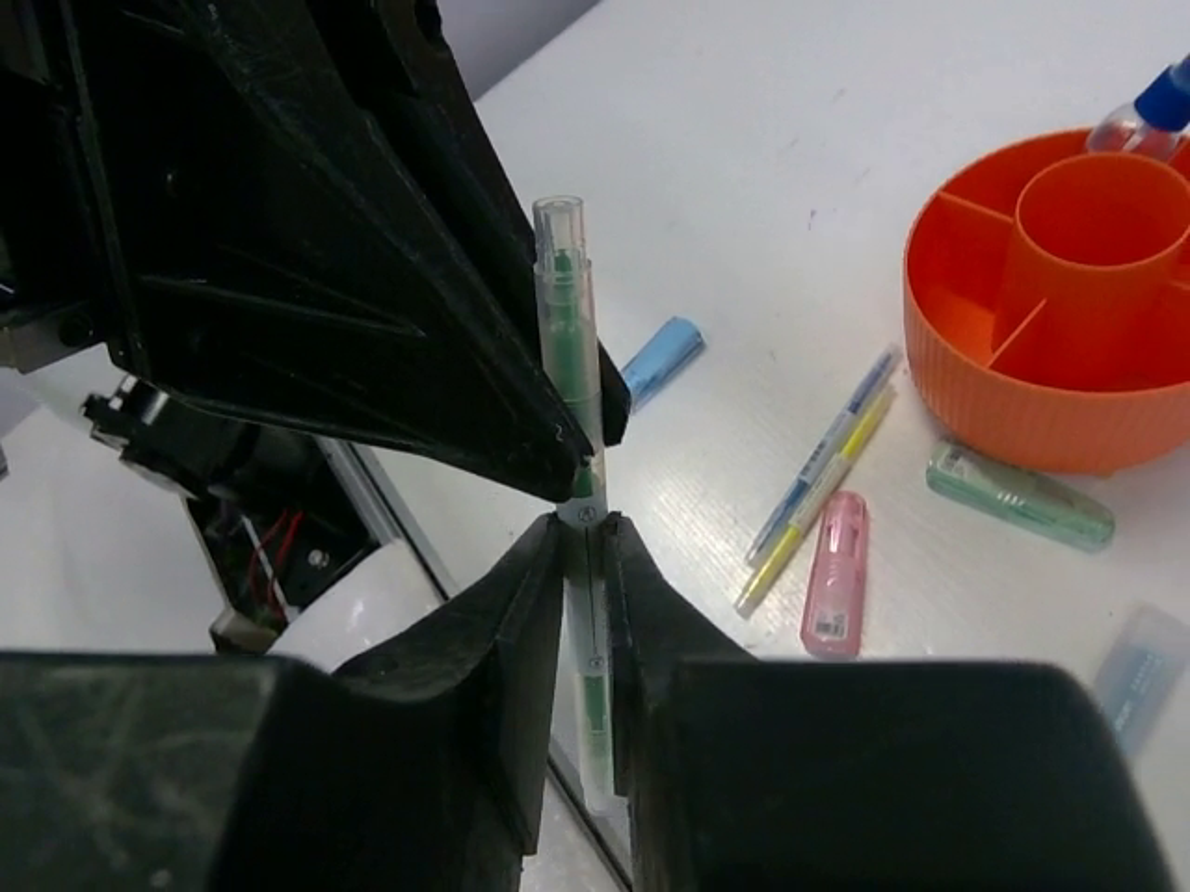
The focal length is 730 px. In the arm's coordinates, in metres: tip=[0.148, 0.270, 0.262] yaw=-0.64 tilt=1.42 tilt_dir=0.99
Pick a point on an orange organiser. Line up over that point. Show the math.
Orange organiser: at (1047, 259)
Spot straight below the gripper: (582, 534)
Offset right in the image ≈ 0.141 m
Offset up in the image ≈ 0.150 m
Image right, in the arm's axes = (cos(yaw), sin(yaw)) = (cos(-0.64), sin(-0.64)) = (0.802, -0.597)
Image up, in the arm's axes = (-sin(yaw), cos(yaw)) = (0.597, 0.802)
Move = offset right · image right + offset up · image up = 0.141 · (0.802, -0.597) + 0.150 · (0.597, 0.802) = (0.203, 0.036) m
Target = tip + move = (0.148, 0.270) + (0.203, 0.036) = (0.351, 0.306) m
Distance to move = √(0.203² + 0.036²) = 0.206 m
Lined up before the move (within 0.02 m)? 0.206 ≥ 0.02, so no
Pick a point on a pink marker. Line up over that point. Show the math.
Pink marker: at (832, 617)
Spot straight below the gripper: (582, 534)
Offset right in the image ≈ 0.031 m
Offset up in the image ≈ 0.048 m (measured parallel to the ground, though from here the point appears below the landing spot)
Image right, in the arm's axes = (cos(yaw), sin(yaw)) = (cos(-0.64), sin(-0.64)) = (0.802, -0.597)
Image up, in the arm's axes = (-sin(yaw), cos(yaw)) = (0.597, 0.802)
Move = offset right · image right + offset up · image up = 0.031 · (0.802, -0.597) + 0.048 · (0.597, 0.802) = (0.054, 0.020) m
Target = tip + move = (0.148, 0.270) + (0.054, 0.020) = (0.202, 0.290) m
Distance to move = √(0.054² + 0.020²) = 0.058 m
Lined up before the move (within 0.02 m)? 0.058 ≥ 0.02, so no
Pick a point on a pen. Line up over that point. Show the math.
Pen: at (837, 469)
Spot straight below the gripper: (582, 534)
Offset right in the image ≈ 0.046 m
Offset up in the image ≈ 0.131 m
Image right, in the arm's axes = (cos(yaw), sin(yaw)) = (cos(-0.64), sin(-0.64)) = (0.802, -0.597)
Image up, in the arm's axes = (-sin(yaw), cos(yaw)) = (0.597, 0.802)
Move = offset right · image right + offset up · image up = 0.046 · (0.802, -0.597) + 0.131 · (0.597, 0.802) = (0.115, 0.078) m
Target = tip + move = (0.148, 0.270) + (0.115, 0.078) = (0.263, 0.348) m
Distance to move = √(0.115² + 0.078²) = 0.139 m
Lined up before the move (within 0.02 m)? 0.139 ≥ 0.02, so no
